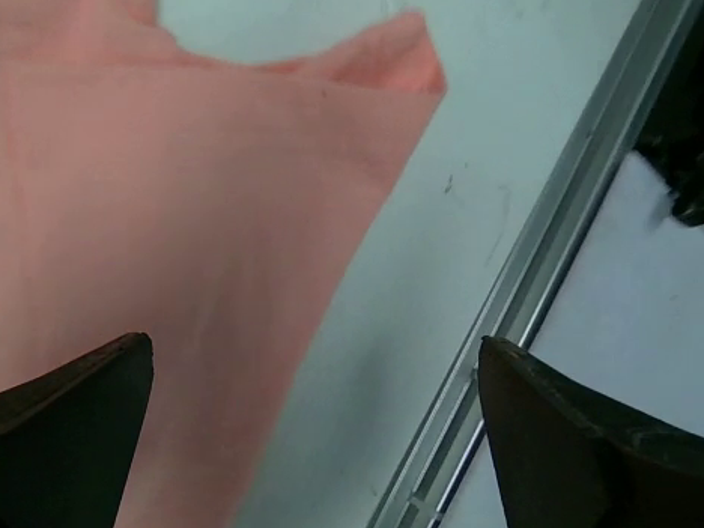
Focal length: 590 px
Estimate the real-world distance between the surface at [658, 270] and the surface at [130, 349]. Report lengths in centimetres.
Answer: About 25.6 cm.
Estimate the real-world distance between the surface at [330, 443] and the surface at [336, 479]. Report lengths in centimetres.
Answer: About 1.6 cm.
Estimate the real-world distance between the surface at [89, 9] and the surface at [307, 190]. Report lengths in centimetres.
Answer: About 8.6 cm.
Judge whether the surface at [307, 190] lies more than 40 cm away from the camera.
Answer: Nope.
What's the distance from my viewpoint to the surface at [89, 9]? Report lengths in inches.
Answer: About 6.7 in.
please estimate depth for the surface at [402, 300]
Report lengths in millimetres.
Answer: About 232 mm.
